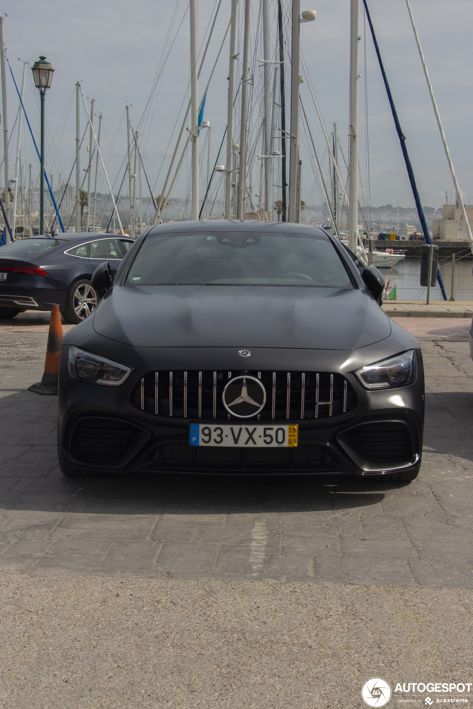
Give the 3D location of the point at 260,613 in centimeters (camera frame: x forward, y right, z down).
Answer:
(253, 9, 94)

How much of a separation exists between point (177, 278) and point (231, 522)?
5.93ft

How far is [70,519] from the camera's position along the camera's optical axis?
135 inches

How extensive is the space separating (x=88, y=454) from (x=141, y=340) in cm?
65

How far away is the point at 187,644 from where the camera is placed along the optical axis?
91.7 inches

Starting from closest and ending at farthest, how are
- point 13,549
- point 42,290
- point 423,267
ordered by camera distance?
point 13,549, point 42,290, point 423,267

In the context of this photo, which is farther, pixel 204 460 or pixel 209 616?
pixel 204 460

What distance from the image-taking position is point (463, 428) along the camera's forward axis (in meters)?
5.40

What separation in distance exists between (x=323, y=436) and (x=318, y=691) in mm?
1486

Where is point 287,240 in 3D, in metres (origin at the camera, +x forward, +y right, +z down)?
(5.08, 0.37, -0.83)

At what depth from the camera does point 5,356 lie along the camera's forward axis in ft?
27.9

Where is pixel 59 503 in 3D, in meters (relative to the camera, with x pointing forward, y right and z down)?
(3.66, -0.93, 0.78)

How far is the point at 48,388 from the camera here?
21.2ft

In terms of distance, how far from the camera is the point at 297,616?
2.51 meters

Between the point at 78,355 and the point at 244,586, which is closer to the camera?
the point at 244,586

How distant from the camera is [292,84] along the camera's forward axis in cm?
1623

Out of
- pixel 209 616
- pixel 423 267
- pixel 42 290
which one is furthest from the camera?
pixel 423 267

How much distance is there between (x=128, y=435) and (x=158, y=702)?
1.64m

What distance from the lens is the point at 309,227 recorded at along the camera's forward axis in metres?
5.50

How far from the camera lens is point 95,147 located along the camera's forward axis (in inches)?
1768

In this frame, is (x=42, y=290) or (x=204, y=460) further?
(x=42, y=290)

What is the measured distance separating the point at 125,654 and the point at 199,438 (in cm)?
127

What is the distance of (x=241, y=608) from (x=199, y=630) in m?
0.21
